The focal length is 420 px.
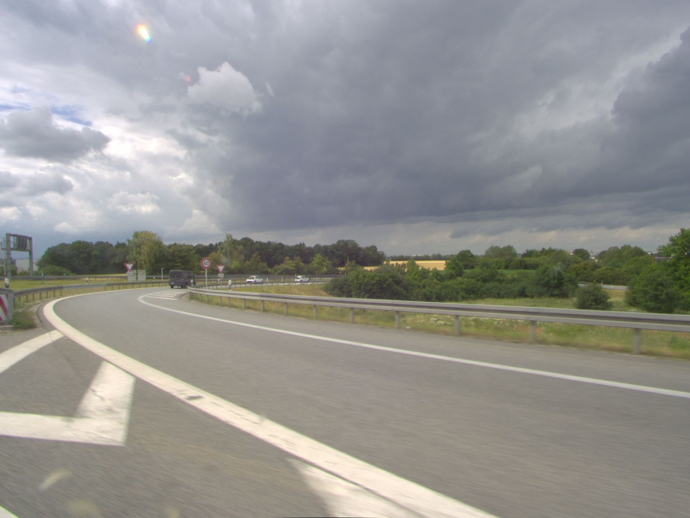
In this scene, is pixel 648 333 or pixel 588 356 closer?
pixel 588 356

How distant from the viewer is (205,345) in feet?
29.1

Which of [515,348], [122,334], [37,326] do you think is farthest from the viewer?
[37,326]

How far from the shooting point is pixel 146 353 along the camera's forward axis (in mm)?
7760

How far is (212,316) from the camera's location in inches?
620

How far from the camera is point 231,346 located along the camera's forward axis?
8.75 m

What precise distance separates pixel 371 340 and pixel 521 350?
3.25 metres

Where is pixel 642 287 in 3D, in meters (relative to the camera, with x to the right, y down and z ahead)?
(52.65, 4.91, 77.69)

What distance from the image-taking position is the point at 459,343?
9.71m

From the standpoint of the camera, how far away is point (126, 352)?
781cm

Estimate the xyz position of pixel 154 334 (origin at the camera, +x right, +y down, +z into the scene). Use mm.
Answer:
(-4846, 1838, 10497)

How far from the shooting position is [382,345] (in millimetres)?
9185

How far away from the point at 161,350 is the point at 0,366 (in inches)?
98.3

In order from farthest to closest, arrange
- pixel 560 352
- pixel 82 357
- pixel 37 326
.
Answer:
1. pixel 37 326
2. pixel 560 352
3. pixel 82 357

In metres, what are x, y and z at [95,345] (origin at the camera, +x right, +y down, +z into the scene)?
(-5.20, 1.72, 8.55)

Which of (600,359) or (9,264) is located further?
(9,264)

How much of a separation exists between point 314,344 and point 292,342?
0.56m

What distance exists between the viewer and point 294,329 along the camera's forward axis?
12.1 metres

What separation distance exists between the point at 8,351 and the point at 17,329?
394 cm

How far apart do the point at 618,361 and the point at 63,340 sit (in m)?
11.3

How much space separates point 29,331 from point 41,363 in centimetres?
527

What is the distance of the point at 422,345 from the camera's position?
9.26 metres

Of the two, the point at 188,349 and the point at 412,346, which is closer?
the point at 188,349
